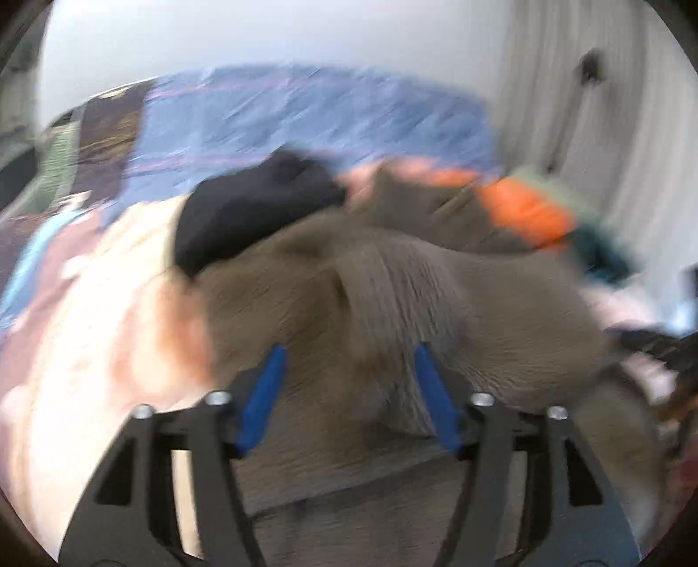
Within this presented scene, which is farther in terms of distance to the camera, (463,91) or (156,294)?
(463,91)

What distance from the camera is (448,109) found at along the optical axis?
3.354 feet

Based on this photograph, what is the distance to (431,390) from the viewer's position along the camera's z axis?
8.9 cm

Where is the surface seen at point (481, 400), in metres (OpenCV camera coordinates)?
(0.042, 0.037, 0.073)

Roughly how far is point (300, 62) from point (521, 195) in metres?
0.999

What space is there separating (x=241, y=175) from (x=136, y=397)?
0.294m

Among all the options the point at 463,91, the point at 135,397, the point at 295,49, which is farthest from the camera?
the point at 463,91

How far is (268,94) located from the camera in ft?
2.598

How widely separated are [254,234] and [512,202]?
431 millimetres

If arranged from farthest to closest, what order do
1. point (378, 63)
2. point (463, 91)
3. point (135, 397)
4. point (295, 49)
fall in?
1. point (463, 91)
2. point (378, 63)
3. point (295, 49)
4. point (135, 397)

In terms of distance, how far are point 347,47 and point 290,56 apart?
0.254 m

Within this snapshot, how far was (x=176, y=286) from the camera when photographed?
27.4 cm

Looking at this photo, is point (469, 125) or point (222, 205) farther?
point (469, 125)

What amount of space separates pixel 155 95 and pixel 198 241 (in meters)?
0.971

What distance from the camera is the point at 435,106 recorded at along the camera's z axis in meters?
1.003

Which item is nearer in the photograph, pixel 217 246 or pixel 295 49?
pixel 217 246

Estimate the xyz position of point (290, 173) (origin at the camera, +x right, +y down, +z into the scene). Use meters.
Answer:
(-0.071, -0.135, 0.309)

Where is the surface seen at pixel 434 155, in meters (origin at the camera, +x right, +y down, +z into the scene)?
(0.362, -0.539, 1.020)

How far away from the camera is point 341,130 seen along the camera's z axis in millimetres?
900

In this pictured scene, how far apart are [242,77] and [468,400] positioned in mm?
1143

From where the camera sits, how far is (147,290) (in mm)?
263

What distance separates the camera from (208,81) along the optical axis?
702 millimetres

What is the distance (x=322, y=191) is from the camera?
286mm
